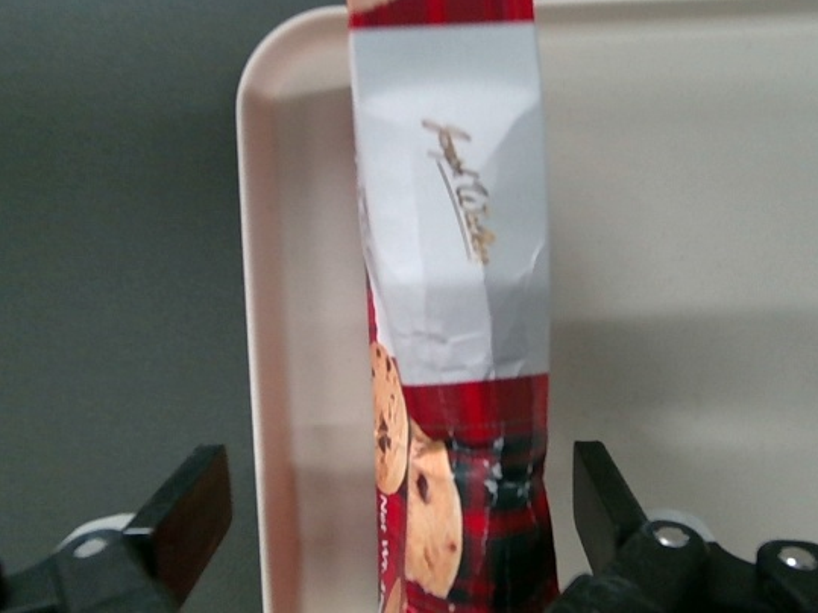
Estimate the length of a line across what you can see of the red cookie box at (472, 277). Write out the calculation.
True span ≈ 3.3 cm
Opposite edges: (369, 283), (548, 273)
Span in pixels = √((548 − 369)² + (283 − 273)²) = 179 px
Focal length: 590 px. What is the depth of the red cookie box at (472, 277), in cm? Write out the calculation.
Depth = focal length × true span / span in pixels = 590 × 3.3 / 179 = 10.9 cm
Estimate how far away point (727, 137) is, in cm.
20.3
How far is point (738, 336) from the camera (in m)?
0.19
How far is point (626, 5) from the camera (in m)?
0.20
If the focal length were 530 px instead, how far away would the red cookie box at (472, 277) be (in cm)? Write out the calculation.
Depth = focal length × true span / span in pixels = 530 × 3.3 / 179 = 9.8 cm
